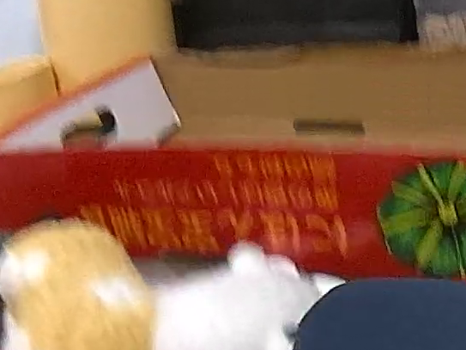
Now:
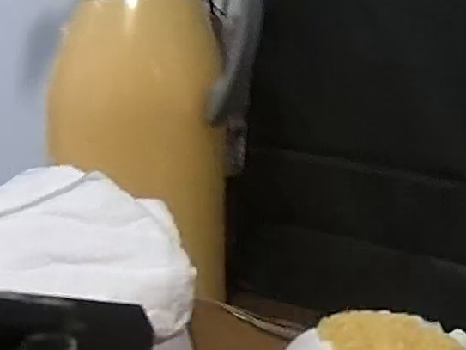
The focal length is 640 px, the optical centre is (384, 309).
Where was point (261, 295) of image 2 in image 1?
hidden
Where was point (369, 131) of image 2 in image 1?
out of view
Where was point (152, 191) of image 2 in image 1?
[120, 6]
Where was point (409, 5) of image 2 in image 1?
out of view
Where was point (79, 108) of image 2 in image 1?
out of view
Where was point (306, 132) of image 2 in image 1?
out of view
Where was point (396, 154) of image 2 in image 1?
out of view
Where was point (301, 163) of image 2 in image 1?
out of view
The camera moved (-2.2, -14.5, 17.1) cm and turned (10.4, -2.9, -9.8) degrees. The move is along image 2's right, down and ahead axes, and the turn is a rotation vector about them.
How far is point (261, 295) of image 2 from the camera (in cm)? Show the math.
In image 1: hidden, so can't triangulate
Depth ≈ 56.7 cm
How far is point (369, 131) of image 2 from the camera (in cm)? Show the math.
In image 1: out of view, so can't triangulate
Depth ≈ 48.5 cm
